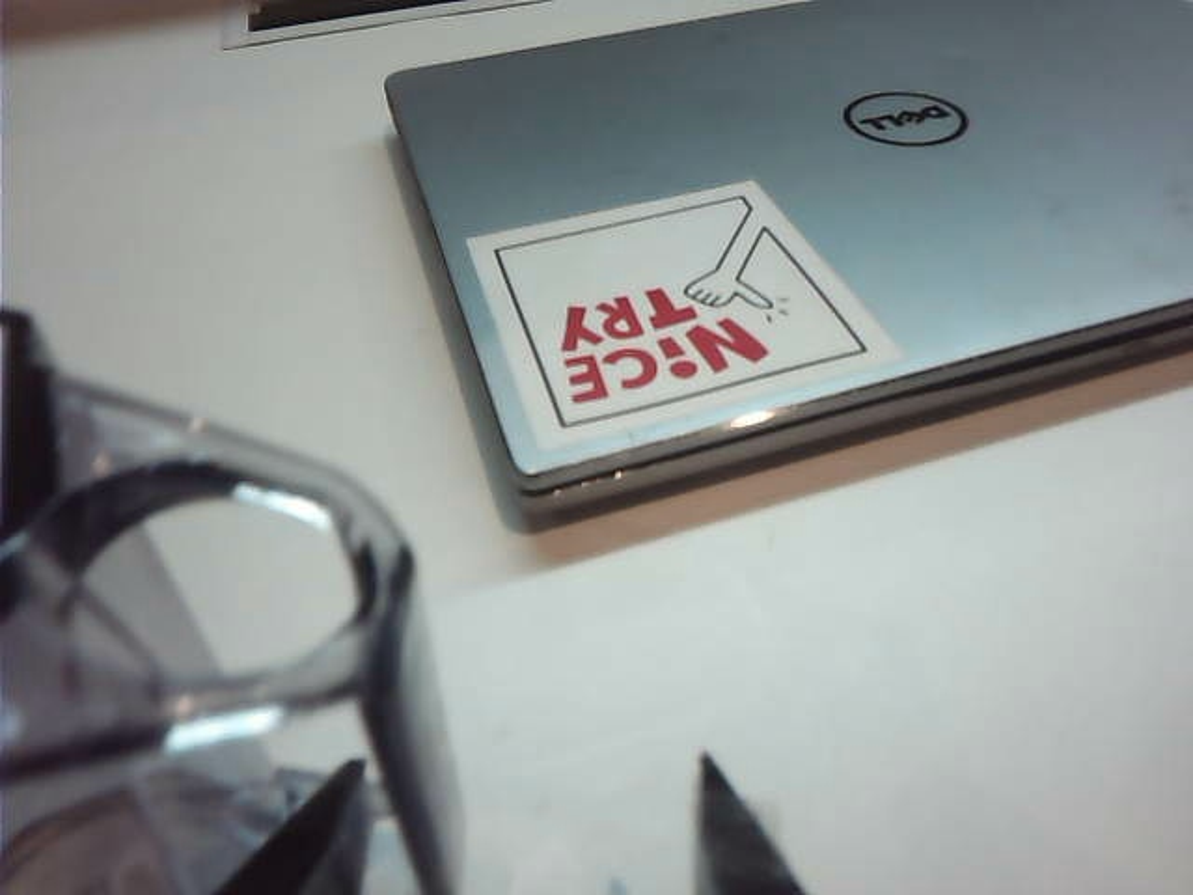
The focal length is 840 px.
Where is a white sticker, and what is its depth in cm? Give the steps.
Pixel: (647, 312)
Endpoints: (504, 346), (826, 263)
Apparent size = sqrt((826 - 504)^2 + (346 - 263)^2) = 333 px
True size: about 8.9 cm
Distance from the camera = focal length * true size / apparent size = 840 * 8.9 / 333 = 22.5 cm
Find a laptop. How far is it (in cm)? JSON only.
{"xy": [796, 228], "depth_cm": 24.0}
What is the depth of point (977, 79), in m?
0.302
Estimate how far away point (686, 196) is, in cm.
25.5
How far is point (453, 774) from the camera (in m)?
0.155
